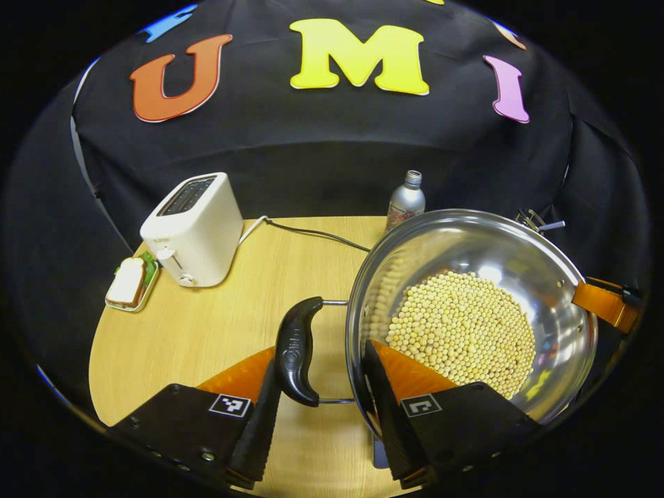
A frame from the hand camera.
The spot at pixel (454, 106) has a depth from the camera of 406 mm.
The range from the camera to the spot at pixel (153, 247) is 272 mm.
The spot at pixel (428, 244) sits 200 mm from the camera.
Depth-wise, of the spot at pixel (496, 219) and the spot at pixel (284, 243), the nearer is the spot at pixel (496, 219).
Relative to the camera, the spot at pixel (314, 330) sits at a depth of 309 mm.
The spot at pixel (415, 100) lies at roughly 418 mm from the camera.
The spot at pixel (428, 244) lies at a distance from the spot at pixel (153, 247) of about 389 mm.
